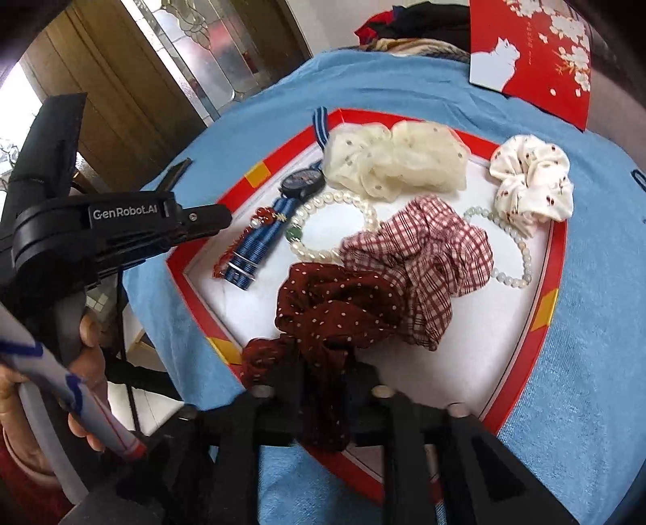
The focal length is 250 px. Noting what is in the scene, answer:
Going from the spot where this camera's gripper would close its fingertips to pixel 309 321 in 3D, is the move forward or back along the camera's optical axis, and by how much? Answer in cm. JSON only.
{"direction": "back", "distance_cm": 2.3}

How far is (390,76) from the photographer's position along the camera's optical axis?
34.1cm

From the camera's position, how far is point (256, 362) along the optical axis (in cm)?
10.7

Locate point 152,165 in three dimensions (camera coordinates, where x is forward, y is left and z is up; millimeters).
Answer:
(690, 614, 413)

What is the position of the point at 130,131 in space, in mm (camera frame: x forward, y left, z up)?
(555, 655, 508)

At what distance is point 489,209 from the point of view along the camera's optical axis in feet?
0.50

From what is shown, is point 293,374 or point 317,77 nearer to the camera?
point 293,374

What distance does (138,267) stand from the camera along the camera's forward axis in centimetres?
28.8

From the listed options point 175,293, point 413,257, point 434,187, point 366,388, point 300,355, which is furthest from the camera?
point 175,293

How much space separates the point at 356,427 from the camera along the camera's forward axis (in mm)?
64

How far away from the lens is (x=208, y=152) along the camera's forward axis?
0.38 meters

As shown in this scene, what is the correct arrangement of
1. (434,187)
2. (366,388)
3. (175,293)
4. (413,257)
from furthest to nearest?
(175,293), (434,187), (413,257), (366,388)

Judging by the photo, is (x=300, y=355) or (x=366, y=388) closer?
(x=366, y=388)

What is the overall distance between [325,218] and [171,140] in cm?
87.0

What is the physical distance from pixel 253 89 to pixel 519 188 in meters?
1.05

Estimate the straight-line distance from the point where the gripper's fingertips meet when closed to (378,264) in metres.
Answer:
0.05

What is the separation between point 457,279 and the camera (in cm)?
11.2

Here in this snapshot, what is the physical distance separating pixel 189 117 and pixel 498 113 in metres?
0.94

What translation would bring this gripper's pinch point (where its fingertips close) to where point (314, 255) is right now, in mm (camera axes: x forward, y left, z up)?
(42, 4, 52)

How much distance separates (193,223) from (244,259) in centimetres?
4.8

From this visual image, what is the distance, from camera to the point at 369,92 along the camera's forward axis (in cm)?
31.7

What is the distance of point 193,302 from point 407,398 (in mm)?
163

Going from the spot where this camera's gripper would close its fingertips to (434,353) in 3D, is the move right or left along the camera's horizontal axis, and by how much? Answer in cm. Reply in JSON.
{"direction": "right", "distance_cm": 6.2}

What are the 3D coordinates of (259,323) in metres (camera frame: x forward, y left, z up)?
(0.165, 0.041, -0.031)

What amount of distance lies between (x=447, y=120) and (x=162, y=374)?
93.6 cm

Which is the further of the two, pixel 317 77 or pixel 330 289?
pixel 317 77

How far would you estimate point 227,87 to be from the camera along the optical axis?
70.2 cm
